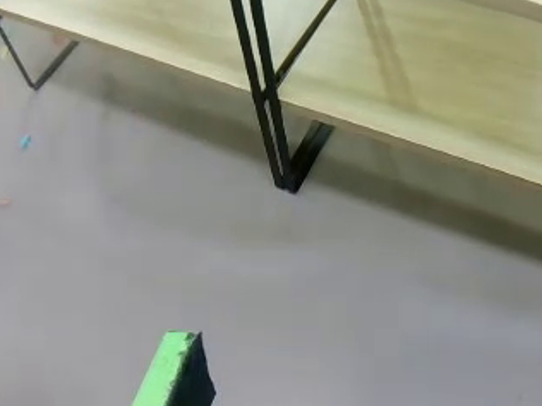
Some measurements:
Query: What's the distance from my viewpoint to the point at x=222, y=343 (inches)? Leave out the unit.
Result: 24.1
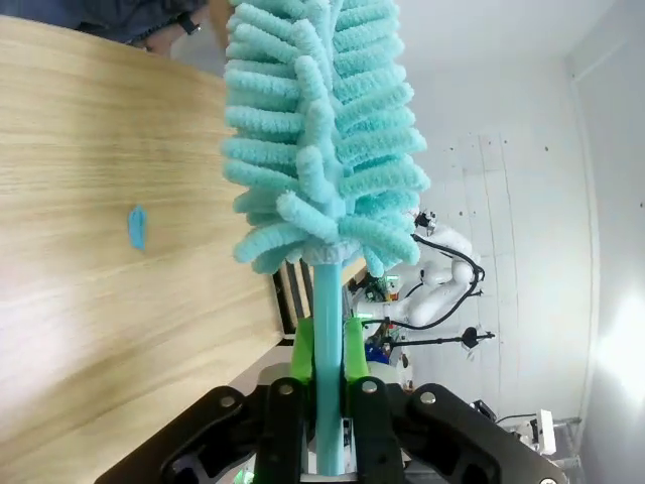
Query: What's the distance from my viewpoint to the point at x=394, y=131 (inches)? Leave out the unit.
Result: 4.3
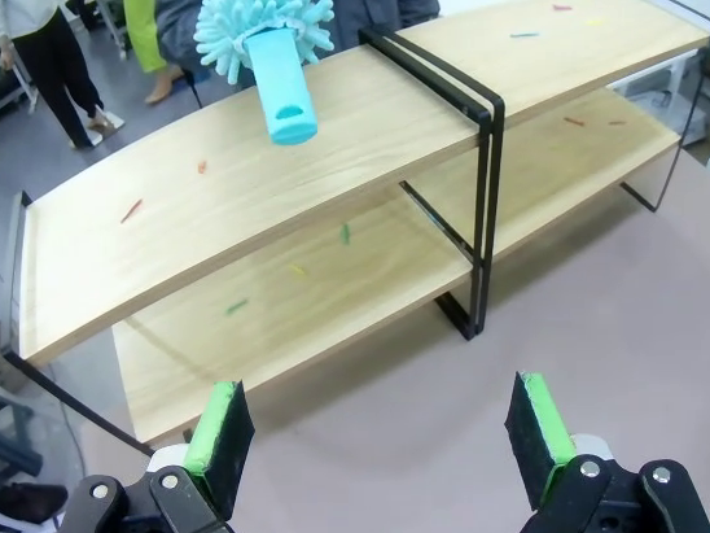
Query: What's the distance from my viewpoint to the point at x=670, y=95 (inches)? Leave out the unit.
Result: 58.6
